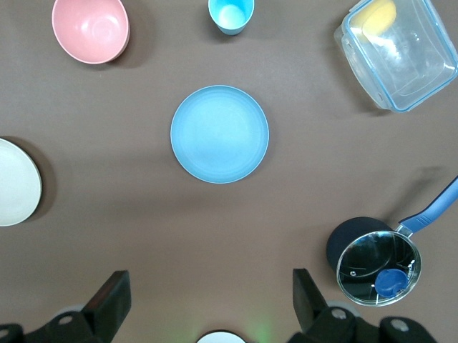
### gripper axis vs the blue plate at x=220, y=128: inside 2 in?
No.

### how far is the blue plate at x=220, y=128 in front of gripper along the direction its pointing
0.432 m along the approach axis.

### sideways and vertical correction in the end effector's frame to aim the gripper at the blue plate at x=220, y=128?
It's 0.008 m left and 0.104 m up in the gripper's frame.

